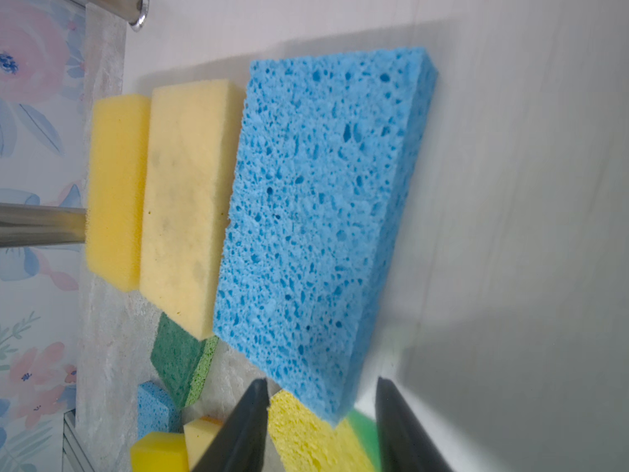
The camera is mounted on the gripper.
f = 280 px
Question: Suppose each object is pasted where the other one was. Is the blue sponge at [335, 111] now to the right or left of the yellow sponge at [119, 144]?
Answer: left

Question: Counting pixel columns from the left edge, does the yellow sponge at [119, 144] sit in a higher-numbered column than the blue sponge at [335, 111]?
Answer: no

